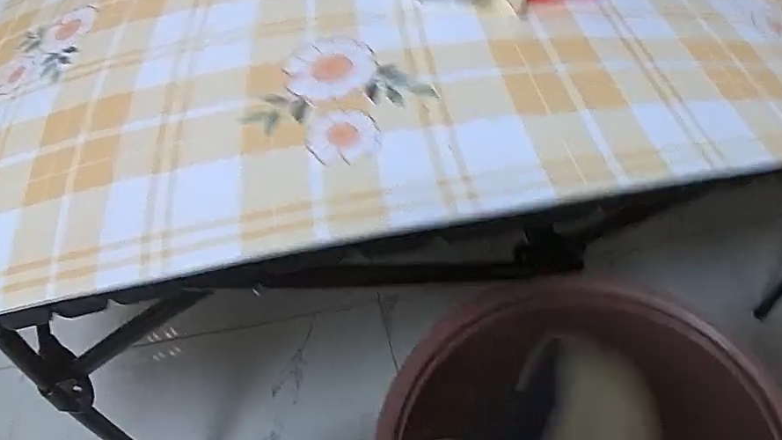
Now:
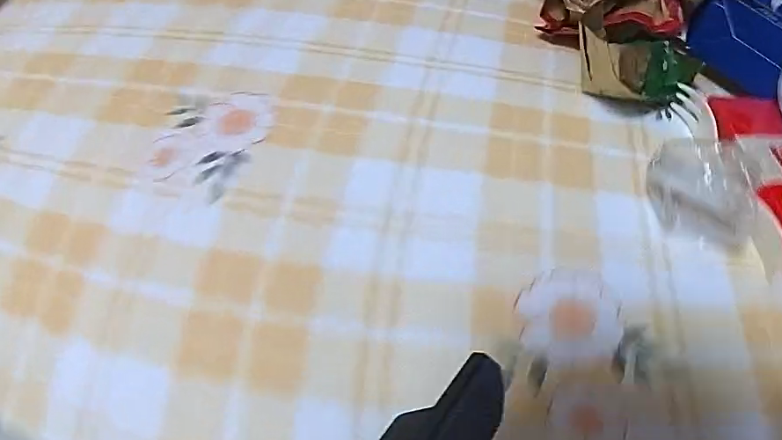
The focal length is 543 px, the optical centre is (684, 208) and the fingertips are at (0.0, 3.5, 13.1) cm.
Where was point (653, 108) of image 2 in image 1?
out of view
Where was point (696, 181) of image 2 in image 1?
out of view
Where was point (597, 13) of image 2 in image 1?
out of view
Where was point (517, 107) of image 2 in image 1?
out of view
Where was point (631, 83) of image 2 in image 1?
out of view
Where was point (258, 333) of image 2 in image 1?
[83, 152]
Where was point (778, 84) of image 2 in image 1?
out of view
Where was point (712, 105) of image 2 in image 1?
out of view
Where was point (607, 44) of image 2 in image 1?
out of view
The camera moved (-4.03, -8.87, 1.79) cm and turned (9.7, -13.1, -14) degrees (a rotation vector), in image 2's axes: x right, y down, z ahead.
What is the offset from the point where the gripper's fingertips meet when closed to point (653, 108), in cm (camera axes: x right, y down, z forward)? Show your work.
Same point in image 1: out of view, so can't triangulate
Estimated depth ≈ 29.3 cm
Right of the camera = (x - centre x) · depth / focal length = (653 - 684) · 29.3 / 543 = -1.7 cm
Down from the camera = (y - centre y) · depth / focal length = (108 - 208) · 29.3 / 543 = -5.4 cm
From the fingertips = (right, down, depth) - fingertips = (-1.7, -5.4, 29.3) - (0.0, 3.5, 13.1) = (-1.7, -8.9, 16.2) cm
Between the fingers? no
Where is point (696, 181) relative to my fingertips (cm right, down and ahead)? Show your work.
Same point in image 1: out of view, so can't triangulate
Estimated depth ≈ 23.6 cm
Right of the camera = (x - centre x) · depth / focal length = (696 - 684) · 23.6 / 543 = 0.5 cm
Down from the camera = (y - centre y) · depth / focal length = (181 - 208) · 23.6 / 543 = -1.2 cm
From the fingertips = (right, down, depth) - fingertips = (0.5, -1.2, 23.6) - (0.0, 3.5, 13.1) = (0.5, -4.7, 10.5) cm
Between the fingers? no
